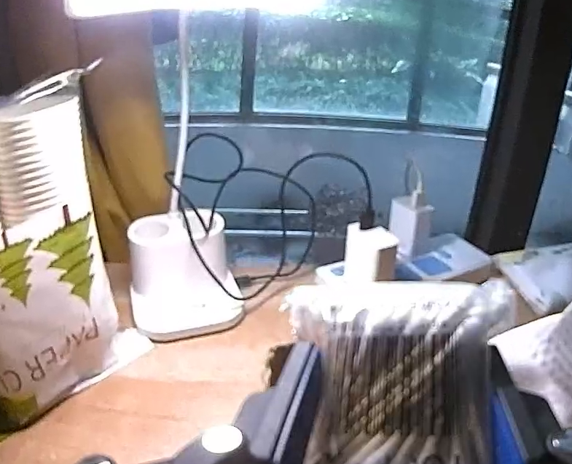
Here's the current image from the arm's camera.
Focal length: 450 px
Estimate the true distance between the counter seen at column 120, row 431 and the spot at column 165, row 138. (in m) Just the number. 0.250
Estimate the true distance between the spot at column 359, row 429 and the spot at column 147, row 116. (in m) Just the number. 0.347
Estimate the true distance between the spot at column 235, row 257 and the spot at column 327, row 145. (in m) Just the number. 0.185
